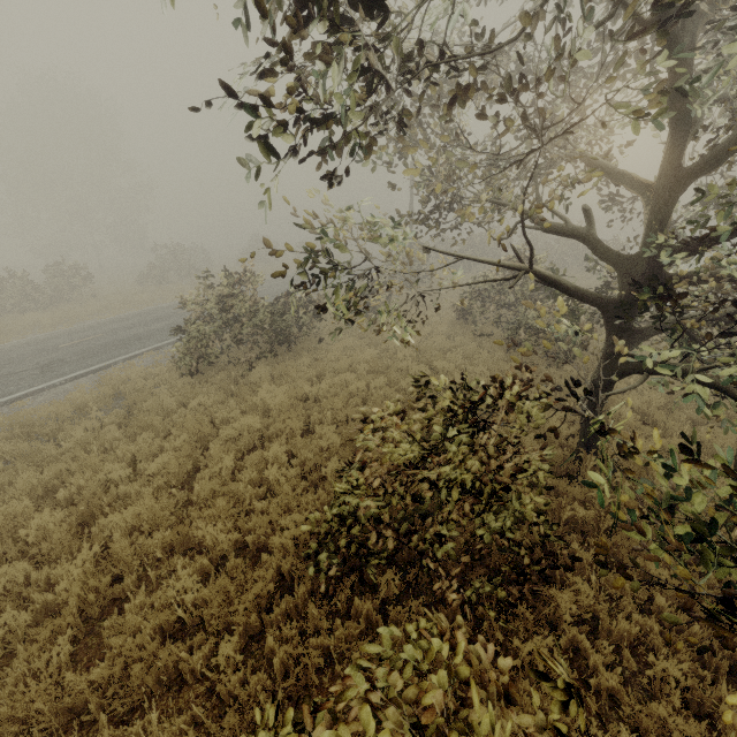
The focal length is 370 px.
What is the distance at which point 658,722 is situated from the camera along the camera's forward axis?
3510mm

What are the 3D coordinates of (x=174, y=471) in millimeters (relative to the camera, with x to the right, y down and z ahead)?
(-3803, 2020, 7223)

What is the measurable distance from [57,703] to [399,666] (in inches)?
175

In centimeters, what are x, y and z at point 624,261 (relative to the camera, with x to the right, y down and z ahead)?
(386, -161, 555)

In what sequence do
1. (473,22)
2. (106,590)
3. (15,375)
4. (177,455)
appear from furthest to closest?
(15,375)
(177,455)
(106,590)
(473,22)

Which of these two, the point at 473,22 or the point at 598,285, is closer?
the point at 473,22

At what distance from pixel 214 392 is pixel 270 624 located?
741cm

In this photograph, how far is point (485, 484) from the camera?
12.0ft

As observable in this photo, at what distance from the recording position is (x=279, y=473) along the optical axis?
682 centimetres

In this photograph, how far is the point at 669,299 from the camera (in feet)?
13.7

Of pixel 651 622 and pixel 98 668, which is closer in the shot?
pixel 98 668

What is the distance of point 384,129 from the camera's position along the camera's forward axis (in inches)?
144

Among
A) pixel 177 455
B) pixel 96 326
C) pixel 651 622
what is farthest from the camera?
pixel 96 326

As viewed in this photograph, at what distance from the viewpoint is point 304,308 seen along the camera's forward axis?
45.9 ft

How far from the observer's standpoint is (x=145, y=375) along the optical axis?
11.7 meters

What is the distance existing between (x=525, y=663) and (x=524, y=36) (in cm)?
607

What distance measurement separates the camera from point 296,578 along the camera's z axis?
16.6 ft

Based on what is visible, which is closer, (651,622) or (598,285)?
(651,622)

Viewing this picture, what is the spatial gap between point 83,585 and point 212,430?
392cm

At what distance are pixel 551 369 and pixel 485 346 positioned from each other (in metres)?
2.82

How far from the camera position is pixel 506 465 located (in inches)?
141
